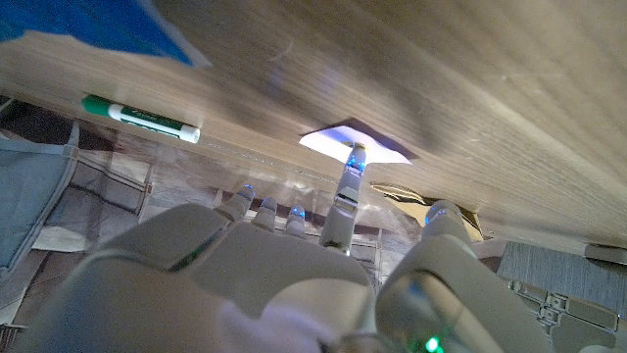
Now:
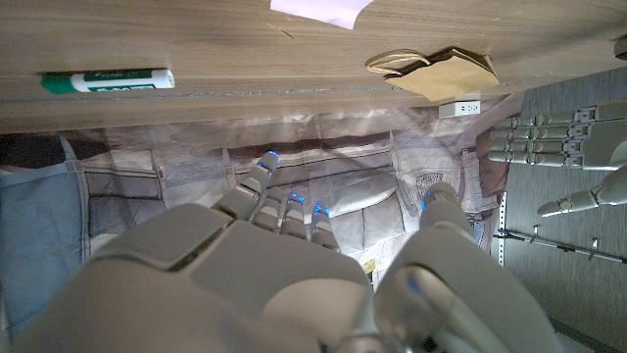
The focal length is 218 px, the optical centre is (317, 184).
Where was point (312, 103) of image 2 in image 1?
[315, 183]
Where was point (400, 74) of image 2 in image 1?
[397, 198]
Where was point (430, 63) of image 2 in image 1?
[425, 204]
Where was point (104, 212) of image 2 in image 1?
[73, 205]
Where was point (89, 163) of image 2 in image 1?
[87, 154]
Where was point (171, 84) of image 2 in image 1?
[195, 140]
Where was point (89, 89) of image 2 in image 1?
[121, 119]
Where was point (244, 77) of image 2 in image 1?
[261, 152]
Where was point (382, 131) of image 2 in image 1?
[372, 226]
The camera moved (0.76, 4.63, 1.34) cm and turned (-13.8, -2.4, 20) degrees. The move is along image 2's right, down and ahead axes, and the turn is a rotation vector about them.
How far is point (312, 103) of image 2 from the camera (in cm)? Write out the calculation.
In image 1: (315, 183)
Lens distortion: small, but non-square pixels can throw off triangulation
Estimated depth ~ 52.8 cm
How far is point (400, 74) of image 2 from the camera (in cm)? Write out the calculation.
In image 1: (397, 198)
Lens distortion: small, but non-square pixels can throw off triangulation
Estimated depth ~ 34.9 cm
